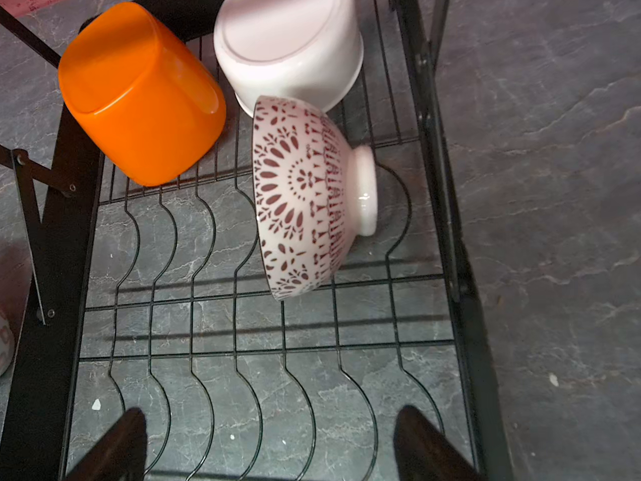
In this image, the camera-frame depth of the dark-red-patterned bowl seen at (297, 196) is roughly 15.5 cm.
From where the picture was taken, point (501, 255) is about 24.1 cm away.
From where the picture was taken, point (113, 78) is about 20.7 cm away.
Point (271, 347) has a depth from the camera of 24.9 cm.
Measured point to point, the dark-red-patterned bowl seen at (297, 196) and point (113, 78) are 16.0 cm apart.
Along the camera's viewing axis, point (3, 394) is 27.9 cm out.
